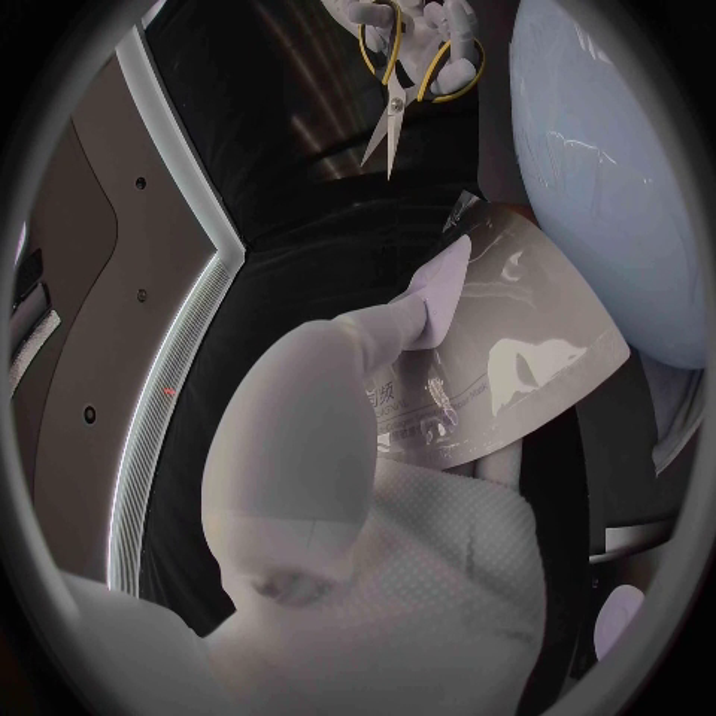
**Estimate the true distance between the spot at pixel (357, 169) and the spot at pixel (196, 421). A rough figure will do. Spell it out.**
fifty-one inches

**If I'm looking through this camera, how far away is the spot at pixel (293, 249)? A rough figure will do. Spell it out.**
forty-four inches

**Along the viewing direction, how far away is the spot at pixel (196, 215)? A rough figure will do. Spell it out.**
thirty-three inches

